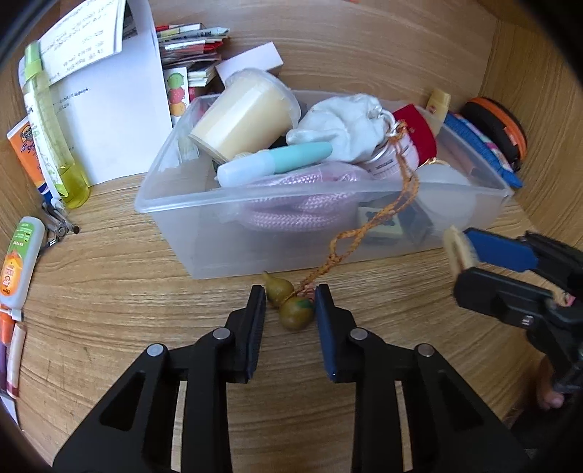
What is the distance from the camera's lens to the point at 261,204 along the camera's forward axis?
3.66 inches

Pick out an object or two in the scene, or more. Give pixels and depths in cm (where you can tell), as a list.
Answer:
- eraser [455, 250]: 8.9 cm
- green bottle [50, 127]
- clear plastic bin [254, 239]
- blue pouch [480, 145]
- small green-brown gourd charm [289, 307]: 11.8 cm
- yellow cup [244, 116]: 13.1 cm

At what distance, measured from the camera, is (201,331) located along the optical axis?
118 millimetres

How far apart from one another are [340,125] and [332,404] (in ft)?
0.589

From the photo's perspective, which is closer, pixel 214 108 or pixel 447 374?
pixel 447 374

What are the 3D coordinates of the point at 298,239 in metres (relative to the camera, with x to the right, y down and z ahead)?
(0.004, 0.002, 0.121)

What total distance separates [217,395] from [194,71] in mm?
251

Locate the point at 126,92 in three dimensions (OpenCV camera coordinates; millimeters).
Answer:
(-160, -138, 139)

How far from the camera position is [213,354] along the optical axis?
0.066m

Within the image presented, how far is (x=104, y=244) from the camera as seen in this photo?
148mm

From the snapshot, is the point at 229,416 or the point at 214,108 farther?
the point at 214,108

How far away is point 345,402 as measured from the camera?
0.097 metres

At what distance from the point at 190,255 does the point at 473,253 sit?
160 millimetres

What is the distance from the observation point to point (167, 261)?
0.146 metres

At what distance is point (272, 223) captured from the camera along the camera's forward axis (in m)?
0.106

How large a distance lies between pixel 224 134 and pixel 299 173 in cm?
6.1

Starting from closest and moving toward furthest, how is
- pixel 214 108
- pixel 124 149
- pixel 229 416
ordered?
pixel 229 416, pixel 214 108, pixel 124 149

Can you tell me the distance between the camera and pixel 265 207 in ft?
0.312
